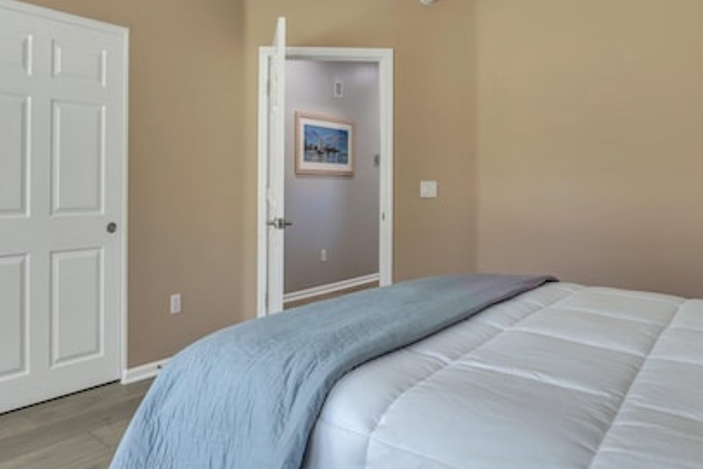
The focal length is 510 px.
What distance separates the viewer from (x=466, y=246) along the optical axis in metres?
3.55

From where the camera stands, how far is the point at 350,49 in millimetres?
3241

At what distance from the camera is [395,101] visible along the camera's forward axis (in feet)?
11.0

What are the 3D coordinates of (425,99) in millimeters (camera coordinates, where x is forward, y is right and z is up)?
(3404, 469, 902)

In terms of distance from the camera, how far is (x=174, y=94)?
9.30ft

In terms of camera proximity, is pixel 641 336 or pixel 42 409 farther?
pixel 42 409

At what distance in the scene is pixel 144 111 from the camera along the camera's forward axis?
269 cm

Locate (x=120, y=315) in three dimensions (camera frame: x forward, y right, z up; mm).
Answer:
(2691, -1271, -443)

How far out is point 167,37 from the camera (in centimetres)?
277

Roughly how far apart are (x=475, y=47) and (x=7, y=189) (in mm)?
2917

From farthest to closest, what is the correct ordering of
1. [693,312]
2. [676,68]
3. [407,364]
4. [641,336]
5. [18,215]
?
1. [676,68]
2. [18,215]
3. [693,312]
4. [641,336]
5. [407,364]

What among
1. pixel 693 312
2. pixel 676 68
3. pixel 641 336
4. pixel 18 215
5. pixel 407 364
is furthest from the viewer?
pixel 676 68

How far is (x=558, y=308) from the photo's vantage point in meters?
1.76

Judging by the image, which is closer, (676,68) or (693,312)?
(693,312)

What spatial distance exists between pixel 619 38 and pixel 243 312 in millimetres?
2781

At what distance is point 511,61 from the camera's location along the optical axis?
3.36 meters

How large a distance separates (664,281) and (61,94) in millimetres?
3318

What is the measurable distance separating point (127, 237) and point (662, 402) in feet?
7.97

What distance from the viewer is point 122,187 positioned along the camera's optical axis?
262 centimetres

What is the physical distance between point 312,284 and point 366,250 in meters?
0.80

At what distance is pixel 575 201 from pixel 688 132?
645mm

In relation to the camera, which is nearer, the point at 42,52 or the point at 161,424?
the point at 161,424

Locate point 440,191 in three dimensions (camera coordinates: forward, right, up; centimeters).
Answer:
(349, 57, 30)
